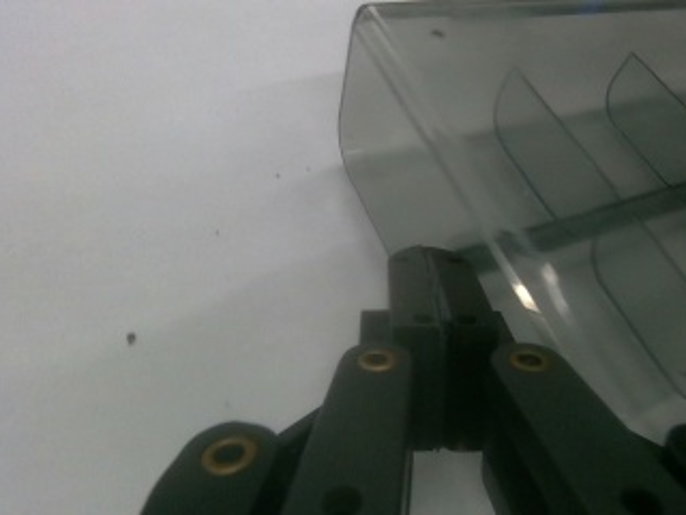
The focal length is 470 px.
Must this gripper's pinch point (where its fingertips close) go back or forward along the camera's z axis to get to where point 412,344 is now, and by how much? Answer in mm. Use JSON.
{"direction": "back", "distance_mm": 37}

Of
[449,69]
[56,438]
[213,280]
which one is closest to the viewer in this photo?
[56,438]

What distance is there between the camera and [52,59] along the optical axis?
162mm

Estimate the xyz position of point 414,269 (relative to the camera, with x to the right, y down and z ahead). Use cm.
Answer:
(1.4, 0.2, 9.0)

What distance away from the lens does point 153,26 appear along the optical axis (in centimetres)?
17.8

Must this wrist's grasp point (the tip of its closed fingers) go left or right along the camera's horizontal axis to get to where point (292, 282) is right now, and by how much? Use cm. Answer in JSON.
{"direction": "left", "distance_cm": 3.3}

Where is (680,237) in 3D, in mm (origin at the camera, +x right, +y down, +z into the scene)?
(123, -7, 158)

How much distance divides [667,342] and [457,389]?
0.092 metres

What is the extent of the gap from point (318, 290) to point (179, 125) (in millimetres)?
74

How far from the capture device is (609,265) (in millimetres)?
143

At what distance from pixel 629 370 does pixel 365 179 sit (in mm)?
90

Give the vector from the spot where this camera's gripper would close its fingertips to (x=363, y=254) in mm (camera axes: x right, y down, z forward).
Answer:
(-13, -7, 26)

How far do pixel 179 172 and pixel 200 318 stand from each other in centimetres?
4.9

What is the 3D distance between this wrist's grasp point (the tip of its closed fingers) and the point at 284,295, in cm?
3.9

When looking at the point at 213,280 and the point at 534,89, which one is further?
the point at 534,89

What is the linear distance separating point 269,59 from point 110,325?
113 mm

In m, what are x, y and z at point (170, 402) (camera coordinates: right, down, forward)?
(-0.039, 0.033, 0.110)

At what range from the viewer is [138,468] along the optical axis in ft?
0.335

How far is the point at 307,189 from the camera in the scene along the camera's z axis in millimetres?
147

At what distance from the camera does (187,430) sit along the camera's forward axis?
0.352 ft

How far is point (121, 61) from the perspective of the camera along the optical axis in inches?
6.54

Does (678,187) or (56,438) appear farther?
(678,187)

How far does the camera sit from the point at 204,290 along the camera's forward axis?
126 mm

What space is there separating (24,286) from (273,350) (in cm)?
6.3

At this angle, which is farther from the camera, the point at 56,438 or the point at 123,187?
the point at 123,187

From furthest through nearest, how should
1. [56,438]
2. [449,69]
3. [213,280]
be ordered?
[449,69]
[213,280]
[56,438]

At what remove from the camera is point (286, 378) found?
11.6 centimetres
